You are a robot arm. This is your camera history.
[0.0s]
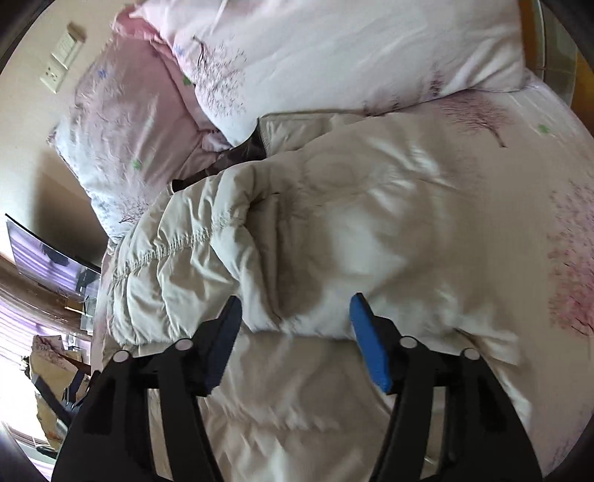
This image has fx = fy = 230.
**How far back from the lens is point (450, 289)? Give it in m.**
0.106

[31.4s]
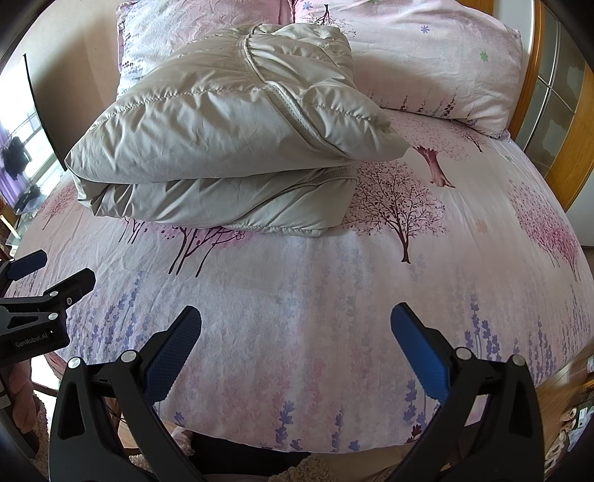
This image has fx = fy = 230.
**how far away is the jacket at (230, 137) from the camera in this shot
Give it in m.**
0.112

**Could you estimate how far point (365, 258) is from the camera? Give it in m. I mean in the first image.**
0.132

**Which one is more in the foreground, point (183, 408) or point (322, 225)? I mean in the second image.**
point (183, 408)

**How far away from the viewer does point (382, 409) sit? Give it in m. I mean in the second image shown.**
0.102

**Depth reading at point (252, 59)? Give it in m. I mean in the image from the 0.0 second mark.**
0.197

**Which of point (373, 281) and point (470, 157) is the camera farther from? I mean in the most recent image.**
point (470, 157)

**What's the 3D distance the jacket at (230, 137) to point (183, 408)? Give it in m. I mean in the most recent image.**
0.170

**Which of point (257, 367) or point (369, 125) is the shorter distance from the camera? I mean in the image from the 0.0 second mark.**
point (257, 367)

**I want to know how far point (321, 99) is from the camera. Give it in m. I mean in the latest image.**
0.107

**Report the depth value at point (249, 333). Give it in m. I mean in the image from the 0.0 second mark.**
0.176

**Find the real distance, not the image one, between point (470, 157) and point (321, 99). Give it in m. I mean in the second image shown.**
0.310

